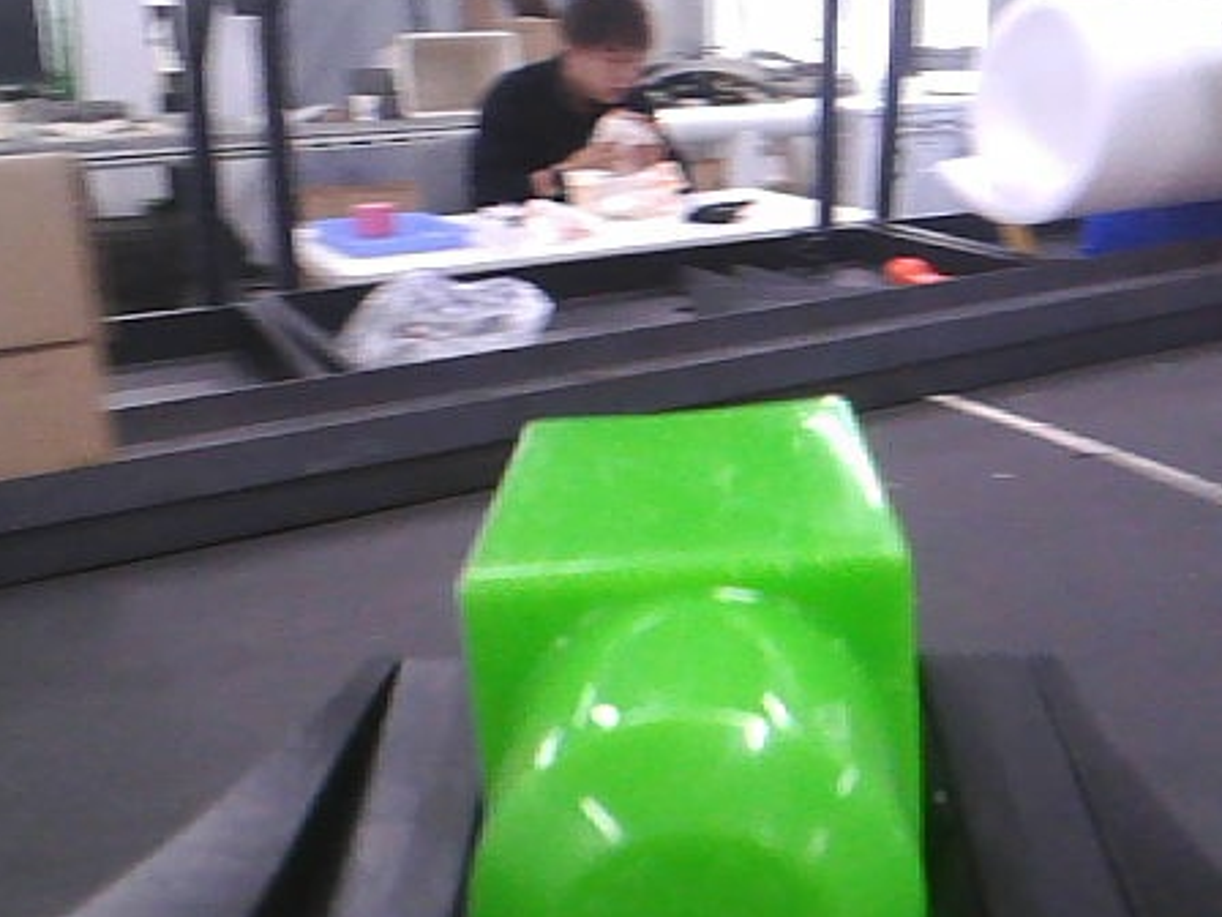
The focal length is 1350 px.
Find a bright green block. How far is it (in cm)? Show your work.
Position in the image: (686, 590)
Edge pixels: (482, 745), (918, 734)
Span in the image = sqrt((918 - 482)^2 + (745 - 734)^2) = 436 px
Real span ≈ 3.1 cm
Distance from the camera = focal length * real span / span in the image = 1350 * 3.1 / 436 = 9.6 cm
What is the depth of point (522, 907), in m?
0.09
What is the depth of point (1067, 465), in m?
1.14
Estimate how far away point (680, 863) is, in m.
0.08
